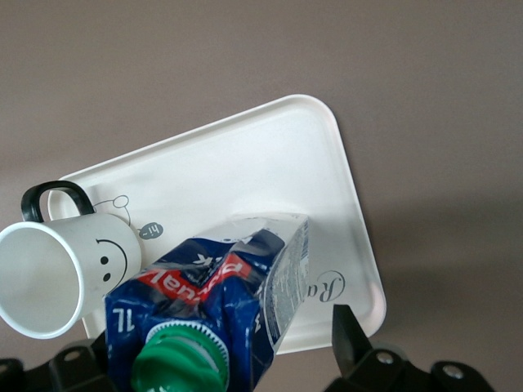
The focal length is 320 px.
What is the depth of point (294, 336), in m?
0.296
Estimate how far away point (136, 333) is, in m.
0.109
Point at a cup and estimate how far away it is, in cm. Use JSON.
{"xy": [60, 265], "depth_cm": 30.3}
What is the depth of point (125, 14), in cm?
30.5
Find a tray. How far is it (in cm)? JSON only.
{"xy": [271, 158], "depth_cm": 28.4}
